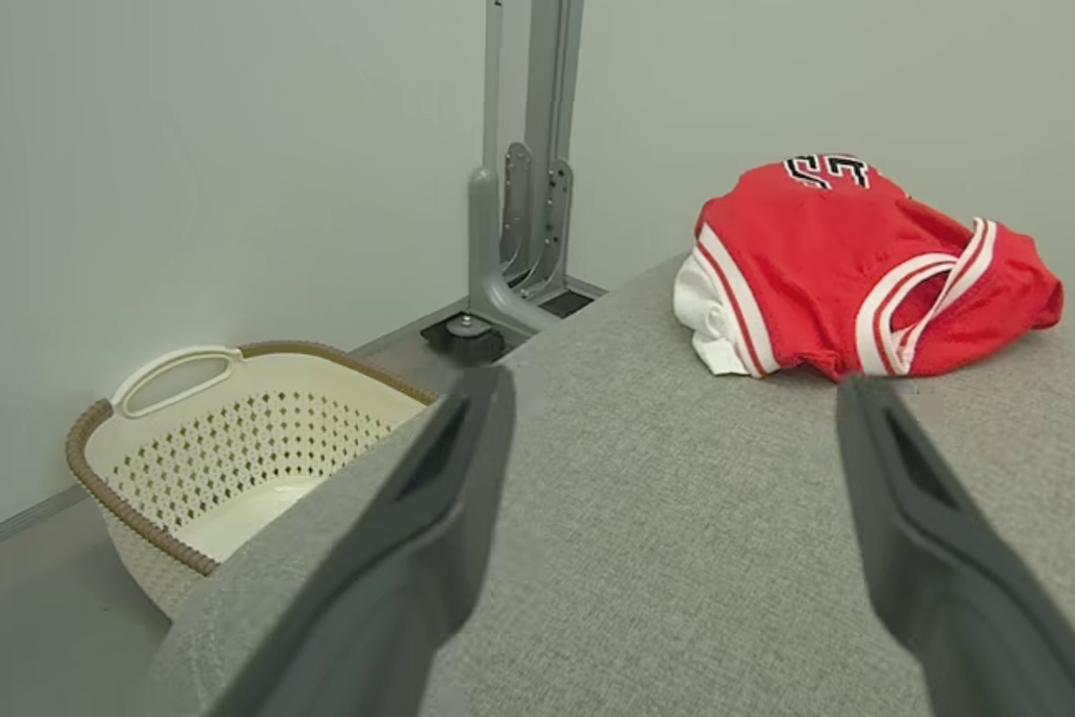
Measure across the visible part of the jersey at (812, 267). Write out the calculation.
True span ≈ 19.3 cm
Endpoints: (683, 267), (1045, 267)
Span in pixels = 1045 − 683 = 362 px
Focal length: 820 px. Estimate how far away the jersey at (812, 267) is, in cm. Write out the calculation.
Depth = focal length × true span / span in pixels = 820 × 19.3 / 362 = 43.7 cm
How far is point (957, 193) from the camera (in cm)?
73.6
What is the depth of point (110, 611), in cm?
54.2
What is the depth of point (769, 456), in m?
0.329
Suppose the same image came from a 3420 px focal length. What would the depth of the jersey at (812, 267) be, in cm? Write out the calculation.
Depth = focal length × true span / span in pixels = 3420 × 19.3 / 362 = 182.3 cm
